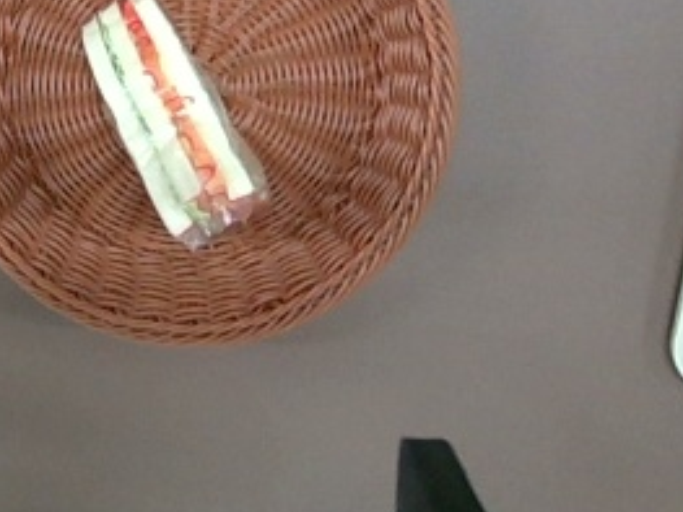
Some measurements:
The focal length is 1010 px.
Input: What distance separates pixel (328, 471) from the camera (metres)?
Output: 0.680 metres
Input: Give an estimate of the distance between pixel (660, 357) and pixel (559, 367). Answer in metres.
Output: 0.064 metres
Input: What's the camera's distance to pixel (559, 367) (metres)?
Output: 0.679 metres
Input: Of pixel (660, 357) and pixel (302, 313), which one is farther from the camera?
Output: Pixel (660, 357)
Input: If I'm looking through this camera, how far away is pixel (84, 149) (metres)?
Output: 0.582 metres
